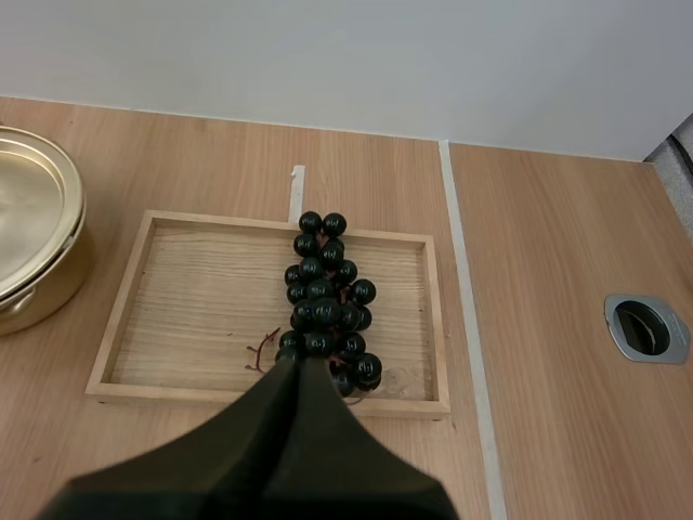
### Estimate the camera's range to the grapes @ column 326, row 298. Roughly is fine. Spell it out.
three hundred millimetres

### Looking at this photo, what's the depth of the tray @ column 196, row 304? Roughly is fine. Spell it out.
three hundred forty-eight millimetres

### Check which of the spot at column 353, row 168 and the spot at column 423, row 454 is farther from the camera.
the spot at column 353, row 168

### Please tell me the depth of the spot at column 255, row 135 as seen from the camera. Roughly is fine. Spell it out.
four hundred sixty-two millimetres

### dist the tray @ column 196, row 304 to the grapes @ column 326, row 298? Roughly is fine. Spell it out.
one hundred twenty-one millimetres

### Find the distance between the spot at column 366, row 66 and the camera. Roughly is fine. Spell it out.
four hundred twelve millimetres

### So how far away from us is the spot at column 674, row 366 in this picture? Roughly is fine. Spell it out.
three hundred eighty-three millimetres

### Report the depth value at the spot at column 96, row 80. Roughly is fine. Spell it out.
four hundred twenty-eight millimetres

